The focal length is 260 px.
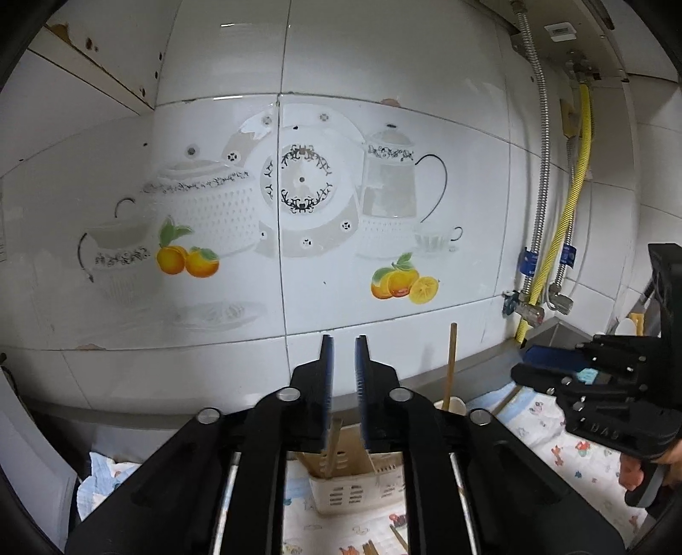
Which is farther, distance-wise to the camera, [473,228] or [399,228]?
[473,228]

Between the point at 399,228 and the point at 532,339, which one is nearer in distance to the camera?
the point at 399,228

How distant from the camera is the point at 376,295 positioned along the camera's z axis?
0.305 m

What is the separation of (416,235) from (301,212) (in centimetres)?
13.7

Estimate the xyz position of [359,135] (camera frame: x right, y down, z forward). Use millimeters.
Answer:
(15, -142, 238)

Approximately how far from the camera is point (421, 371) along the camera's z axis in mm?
382

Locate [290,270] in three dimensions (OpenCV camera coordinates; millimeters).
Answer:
(-54, -6, 261)

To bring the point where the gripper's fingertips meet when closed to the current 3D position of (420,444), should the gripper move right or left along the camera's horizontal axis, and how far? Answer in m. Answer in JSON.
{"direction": "right", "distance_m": 0.020}

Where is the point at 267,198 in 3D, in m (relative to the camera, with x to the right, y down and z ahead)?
(-0.071, -0.072, 0.231)

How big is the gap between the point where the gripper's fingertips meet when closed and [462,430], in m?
0.077

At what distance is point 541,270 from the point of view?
0.401 metres

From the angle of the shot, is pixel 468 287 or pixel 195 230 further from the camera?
pixel 468 287

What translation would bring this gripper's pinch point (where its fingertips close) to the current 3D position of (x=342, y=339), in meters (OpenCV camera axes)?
(-0.001, 0.041, 0.180)

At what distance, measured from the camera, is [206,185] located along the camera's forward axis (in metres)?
0.206

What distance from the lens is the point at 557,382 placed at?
0.124m

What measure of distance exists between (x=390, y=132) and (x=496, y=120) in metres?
0.191

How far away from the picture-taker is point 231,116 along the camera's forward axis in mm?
192

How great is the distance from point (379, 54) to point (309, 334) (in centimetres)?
33.0

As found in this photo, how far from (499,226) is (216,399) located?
0.466m

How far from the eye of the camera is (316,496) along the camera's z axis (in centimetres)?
21.1

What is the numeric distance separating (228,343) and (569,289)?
28.90 inches

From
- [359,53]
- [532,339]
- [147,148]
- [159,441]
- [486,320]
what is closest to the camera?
[147,148]

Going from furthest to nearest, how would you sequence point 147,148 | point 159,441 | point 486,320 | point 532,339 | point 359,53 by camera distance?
1. point 532,339
2. point 486,320
3. point 159,441
4. point 359,53
5. point 147,148

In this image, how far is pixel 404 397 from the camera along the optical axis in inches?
2.98

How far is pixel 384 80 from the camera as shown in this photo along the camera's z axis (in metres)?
0.224

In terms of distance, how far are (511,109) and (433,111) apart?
175 millimetres

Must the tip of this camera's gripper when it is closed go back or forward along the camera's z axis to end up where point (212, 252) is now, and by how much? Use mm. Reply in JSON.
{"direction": "forward", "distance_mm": 98}
